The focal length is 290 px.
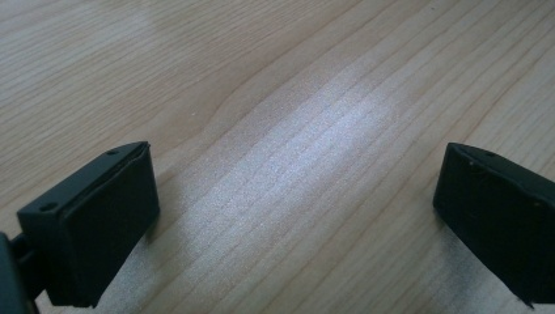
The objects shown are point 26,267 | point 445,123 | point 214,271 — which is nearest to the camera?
point 26,267

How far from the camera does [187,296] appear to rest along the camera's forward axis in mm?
86

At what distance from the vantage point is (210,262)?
0.09 meters

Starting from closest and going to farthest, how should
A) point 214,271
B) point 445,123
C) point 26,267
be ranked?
point 26,267 < point 214,271 < point 445,123

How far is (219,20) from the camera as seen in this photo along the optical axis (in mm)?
129

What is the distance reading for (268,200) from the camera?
0.320 ft

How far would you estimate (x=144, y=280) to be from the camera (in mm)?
88

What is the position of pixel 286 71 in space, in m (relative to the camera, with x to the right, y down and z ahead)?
(0.003, -0.036, 0.118)

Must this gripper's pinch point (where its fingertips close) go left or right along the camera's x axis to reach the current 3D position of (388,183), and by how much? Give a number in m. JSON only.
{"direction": "right", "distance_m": 0.029}

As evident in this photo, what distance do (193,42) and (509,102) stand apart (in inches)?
5.28

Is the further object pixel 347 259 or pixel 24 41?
pixel 24 41

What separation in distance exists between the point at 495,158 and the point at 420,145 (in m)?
0.03

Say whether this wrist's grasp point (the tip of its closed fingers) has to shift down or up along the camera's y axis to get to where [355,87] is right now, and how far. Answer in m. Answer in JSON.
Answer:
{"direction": "up", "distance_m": 0.031}

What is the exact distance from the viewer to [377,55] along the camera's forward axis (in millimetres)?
122

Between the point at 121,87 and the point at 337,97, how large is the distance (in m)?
0.09

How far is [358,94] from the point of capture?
4.49 inches

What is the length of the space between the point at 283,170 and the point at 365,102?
0.04m

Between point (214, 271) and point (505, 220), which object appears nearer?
point (505, 220)

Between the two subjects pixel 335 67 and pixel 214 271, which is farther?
pixel 335 67

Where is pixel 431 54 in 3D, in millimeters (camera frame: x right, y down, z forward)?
(67, -45, 123)

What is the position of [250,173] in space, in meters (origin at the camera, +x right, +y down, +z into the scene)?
(-0.010, 0.006, 0.101)

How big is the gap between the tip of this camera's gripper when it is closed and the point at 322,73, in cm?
3.8

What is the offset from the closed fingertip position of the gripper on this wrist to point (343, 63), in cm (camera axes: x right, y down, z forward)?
(1.8, -4.2, 0.8)

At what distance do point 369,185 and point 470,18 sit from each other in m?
0.10

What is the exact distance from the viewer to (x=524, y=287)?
0.06 metres

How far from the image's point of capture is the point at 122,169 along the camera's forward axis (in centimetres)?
7.0

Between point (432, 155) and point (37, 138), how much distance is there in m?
0.15
